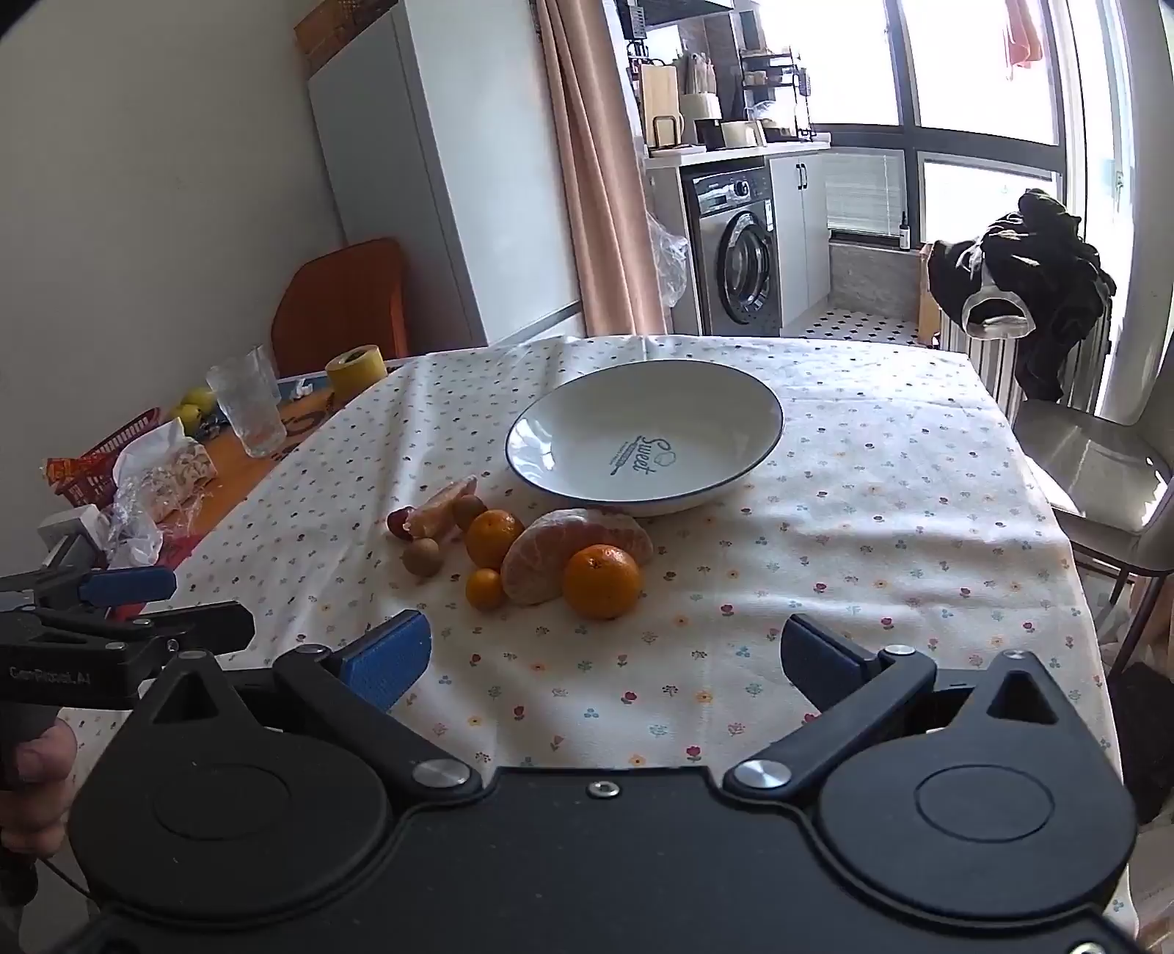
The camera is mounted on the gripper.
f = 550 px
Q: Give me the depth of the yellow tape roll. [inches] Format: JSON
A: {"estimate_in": 25.3}
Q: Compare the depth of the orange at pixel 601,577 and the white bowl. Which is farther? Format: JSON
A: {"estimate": "white bowl"}
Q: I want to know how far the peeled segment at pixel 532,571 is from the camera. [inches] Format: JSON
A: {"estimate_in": 12.1}
